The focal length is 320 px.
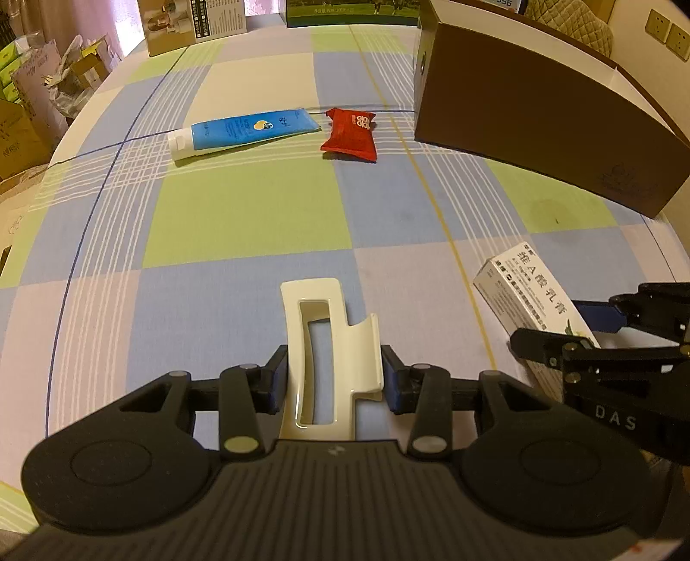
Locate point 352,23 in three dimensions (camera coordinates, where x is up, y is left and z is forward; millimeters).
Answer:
(469, -30, 464)

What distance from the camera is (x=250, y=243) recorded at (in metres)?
0.210

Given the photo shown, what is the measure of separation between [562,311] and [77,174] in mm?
446

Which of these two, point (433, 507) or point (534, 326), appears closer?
point (433, 507)

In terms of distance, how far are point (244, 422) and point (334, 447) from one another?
23mm

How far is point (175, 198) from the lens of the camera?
0.757ft

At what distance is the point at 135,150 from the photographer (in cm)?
26.5

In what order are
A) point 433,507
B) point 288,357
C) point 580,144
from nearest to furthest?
1. point 433,507
2. point 288,357
3. point 580,144

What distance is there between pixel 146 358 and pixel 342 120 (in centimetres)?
23.7

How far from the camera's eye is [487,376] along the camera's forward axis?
0.092 m

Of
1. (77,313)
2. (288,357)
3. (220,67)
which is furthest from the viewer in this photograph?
(220,67)

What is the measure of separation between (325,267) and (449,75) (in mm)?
183

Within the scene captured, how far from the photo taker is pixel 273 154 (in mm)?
258

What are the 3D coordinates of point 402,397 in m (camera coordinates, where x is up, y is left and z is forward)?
(-0.041, -0.022, 0.102)

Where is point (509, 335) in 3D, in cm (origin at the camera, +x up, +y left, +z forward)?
(-3.8, -10.9, 18.1)

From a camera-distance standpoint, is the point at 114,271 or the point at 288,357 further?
the point at 114,271

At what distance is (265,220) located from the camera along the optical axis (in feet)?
0.726

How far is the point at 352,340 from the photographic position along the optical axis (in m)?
0.149

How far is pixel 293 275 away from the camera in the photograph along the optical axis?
19.9cm

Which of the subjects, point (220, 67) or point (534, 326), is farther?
point (220, 67)

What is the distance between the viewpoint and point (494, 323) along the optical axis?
0.185 metres

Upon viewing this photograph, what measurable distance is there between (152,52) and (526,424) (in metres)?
0.649

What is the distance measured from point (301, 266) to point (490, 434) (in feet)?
0.522
